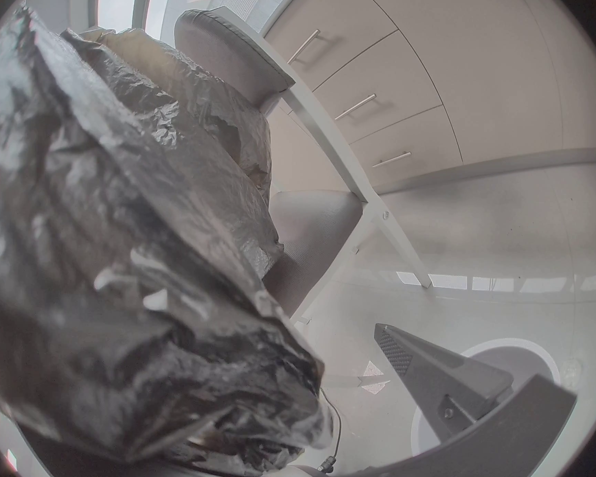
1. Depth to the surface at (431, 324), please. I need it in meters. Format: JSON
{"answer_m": 0.404}
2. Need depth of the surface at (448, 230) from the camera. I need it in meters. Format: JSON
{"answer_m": 0.502}
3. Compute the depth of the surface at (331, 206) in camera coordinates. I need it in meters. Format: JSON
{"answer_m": 0.281}
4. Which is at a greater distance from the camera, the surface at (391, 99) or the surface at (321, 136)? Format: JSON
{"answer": "surface at (391, 99)"}
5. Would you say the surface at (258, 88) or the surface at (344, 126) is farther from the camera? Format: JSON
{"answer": "surface at (344, 126)"}
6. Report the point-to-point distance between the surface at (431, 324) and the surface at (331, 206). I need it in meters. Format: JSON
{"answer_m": 0.452}
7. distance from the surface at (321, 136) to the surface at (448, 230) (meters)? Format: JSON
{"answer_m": 0.564}
